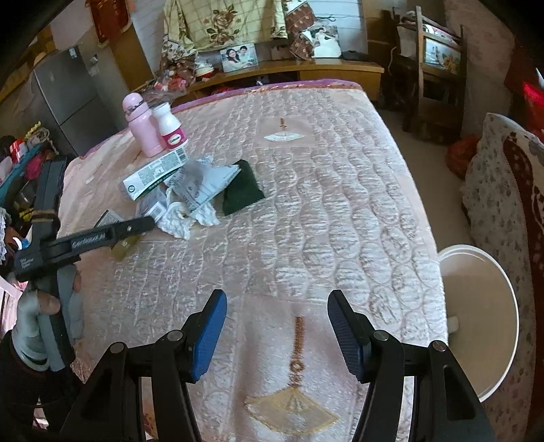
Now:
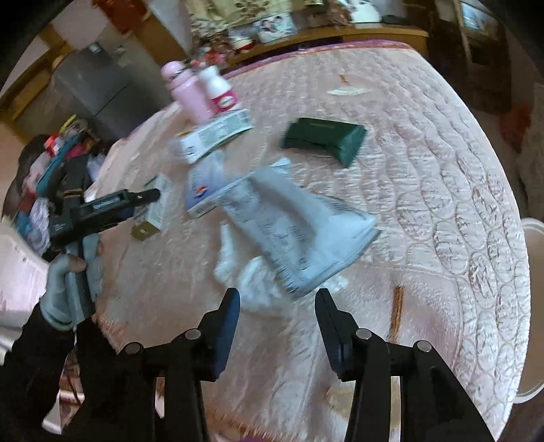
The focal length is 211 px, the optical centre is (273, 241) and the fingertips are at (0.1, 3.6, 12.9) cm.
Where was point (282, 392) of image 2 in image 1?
[210, 400]
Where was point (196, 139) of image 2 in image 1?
[137, 178]
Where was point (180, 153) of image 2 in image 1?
[124, 192]
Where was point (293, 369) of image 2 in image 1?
[217, 382]
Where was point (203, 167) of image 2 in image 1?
[145, 202]
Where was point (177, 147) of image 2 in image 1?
[122, 185]
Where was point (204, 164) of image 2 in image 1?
[146, 200]
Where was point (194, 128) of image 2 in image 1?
[141, 164]
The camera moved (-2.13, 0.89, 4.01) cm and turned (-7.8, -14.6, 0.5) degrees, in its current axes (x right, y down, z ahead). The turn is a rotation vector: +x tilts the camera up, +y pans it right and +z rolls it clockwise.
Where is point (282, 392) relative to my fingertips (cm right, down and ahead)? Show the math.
Match in image 1: (210, 400)
Lens distortion: too large to triangulate
Depth by eye ~ 12.3 cm
Right of the camera ~ 0.6 cm
Down from the camera ~ 10.9 cm
Offset = (right, down, depth) - fingertips = (0.6, 10.9, 12.3) - (0.1, 3.6, 12.9) = (0.5, 7.3, -0.6) cm
Is that point where the fingertips would close? no
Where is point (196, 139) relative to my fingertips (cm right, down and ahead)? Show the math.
Match in image 1: (137, 178)
Lens distortion: too large to triangulate
Depth by eye ~ 23.3 cm
Right of the camera ~ -9.9 cm
Down from the camera ~ -13.0 cm
Offset = (right, down, depth) - fingertips = (-9.9, -13.0, 23.3) - (0.1, 3.6, 12.9) = (-10.0, -16.6, 10.4) cm
Is that point where the fingertips would close? no
